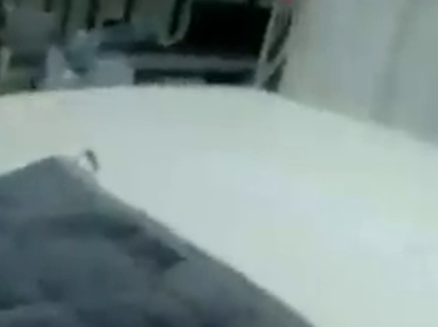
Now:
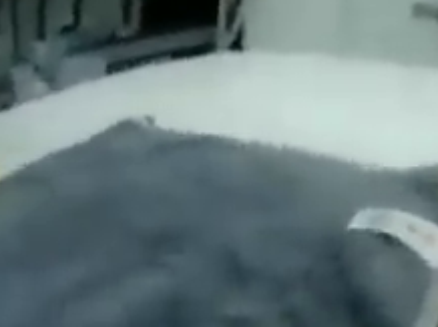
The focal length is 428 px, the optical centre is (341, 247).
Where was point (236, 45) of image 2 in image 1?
[272, 82]
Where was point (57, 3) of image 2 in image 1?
out of view
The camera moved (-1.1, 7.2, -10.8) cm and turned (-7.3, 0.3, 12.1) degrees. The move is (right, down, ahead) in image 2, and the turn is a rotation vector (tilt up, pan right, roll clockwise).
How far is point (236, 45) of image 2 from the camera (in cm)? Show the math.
In image 1: (272, 82)
Lens distortion: too large to triangulate
Depth by eye ≈ 266.3 cm
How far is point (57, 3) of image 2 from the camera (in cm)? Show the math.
In image 1: out of view, so can't triangulate
Depth by eye ≈ 361.0 cm
